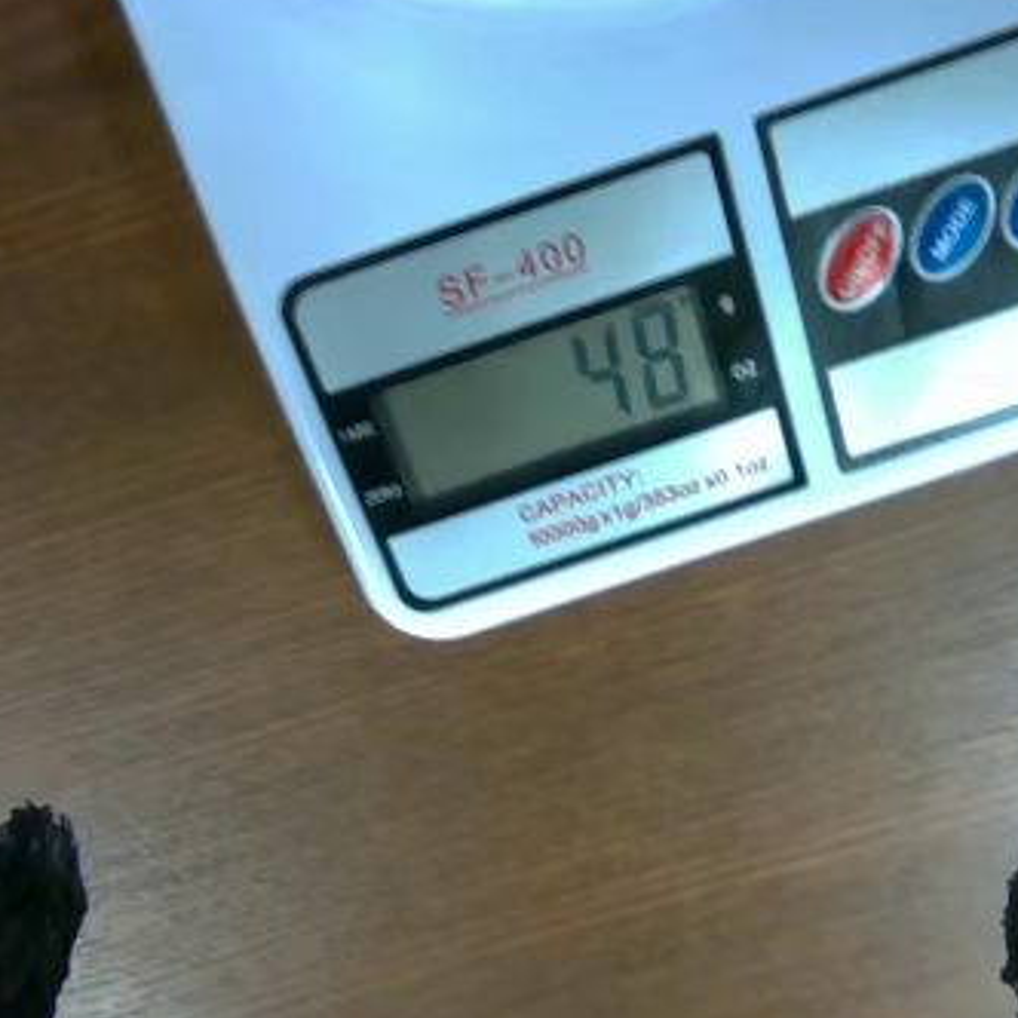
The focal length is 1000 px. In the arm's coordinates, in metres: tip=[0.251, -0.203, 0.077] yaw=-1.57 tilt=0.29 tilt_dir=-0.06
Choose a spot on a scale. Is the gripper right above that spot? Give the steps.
Scale: at (706, 252)
Going straight down, the gripper lands at: (548, 635)
Error right in the picture ≈ 0.023 m
Error up in the picture ≈ 0.066 m
Picture right, in the arm's axes = (cos(yaw), sin(yaw)) = (cos(-1.57), sin(-1.57)) = (0.001, -1.000)
Picture up, in the arm's axes = (-sin(yaw), cos(yaw)) = (1.000, 0.001)
Move = error right · picture right + error up · picture up = 0.023 · (0.001, -1.000) + 0.066 · (1.000, 0.001) = (0.066, -0.023) m
New position = tip + move = (0.251, -0.203) + (0.066, -0.023) = (0.317, -0.226) m
Length of the move = √(0.066² + (-0.023)²) = 0.070 m
Lined up (within 0.02 m)? 0.070 ≥ 0.02, so no
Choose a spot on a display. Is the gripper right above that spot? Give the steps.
Display: at (605, 375)
Going straight down, the gripper lands at: (548, 635)
Error right in the picture ≈ 0.008 m
Error up in the picture ≈ 0.048 m
Picture right, in the arm's axes = (cos(yaw), sin(yaw)) = (cos(-1.57), sin(-1.57)) = (0.001, -1.000)
Picture up, in the arm's axes = (-sin(yaw), cos(yaw)) = (1.000, 0.001)
Move = error right · picture right + error up · picture up = 0.008 · (0.001, -1.000) + 0.048 · (1.000, 0.001) = (0.048, -0.008) m
New position = tip + move = (0.251, -0.203) + (0.048, -0.008) = (0.299, -0.211) m
Length of the move = √(0.048² + (-0.008)²) = 0.049 m
Lined up (within 0.02 m)? 0.049 ≥ 0.02, so no
